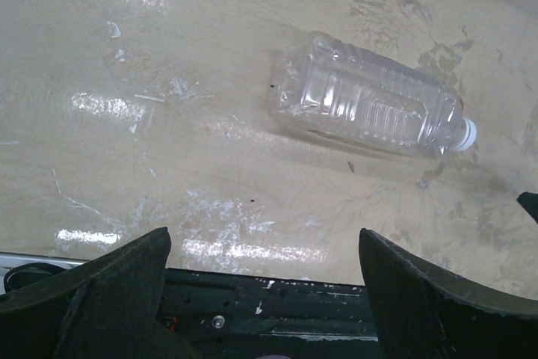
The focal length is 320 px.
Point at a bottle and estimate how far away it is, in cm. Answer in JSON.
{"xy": [350, 95], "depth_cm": 28.0}
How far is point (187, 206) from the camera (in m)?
0.32
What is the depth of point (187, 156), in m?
0.32
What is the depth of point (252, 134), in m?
0.33
